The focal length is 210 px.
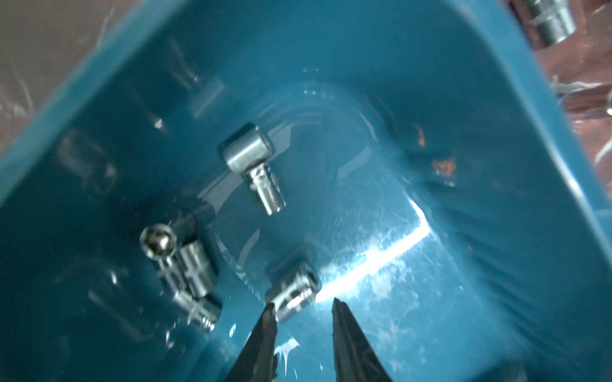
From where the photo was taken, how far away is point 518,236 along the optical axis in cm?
6.7

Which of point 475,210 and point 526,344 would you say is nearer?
point 475,210

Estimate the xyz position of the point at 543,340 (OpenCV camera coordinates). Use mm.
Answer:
(110, 65, 98)

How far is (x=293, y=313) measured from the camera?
112 mm

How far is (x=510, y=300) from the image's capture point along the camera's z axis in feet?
0.337

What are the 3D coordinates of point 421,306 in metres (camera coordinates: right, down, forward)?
(0.067, 0.063, 0.124)

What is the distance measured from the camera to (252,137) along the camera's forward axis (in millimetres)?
96

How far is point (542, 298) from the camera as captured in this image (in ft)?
0.256

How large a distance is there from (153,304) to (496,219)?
0.517 feet

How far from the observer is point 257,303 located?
12.4 cm

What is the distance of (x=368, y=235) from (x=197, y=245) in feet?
0.292

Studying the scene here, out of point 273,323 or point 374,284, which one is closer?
point 273,323

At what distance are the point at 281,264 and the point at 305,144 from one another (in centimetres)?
6.3

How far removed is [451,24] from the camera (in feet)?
0.134

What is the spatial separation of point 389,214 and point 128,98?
111 mm

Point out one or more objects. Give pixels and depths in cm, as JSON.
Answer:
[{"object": "socket", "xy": [293, 293], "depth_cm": 11.0}]

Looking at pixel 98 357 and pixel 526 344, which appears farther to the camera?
pixel 526 344

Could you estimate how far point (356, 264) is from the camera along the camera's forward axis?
119mm
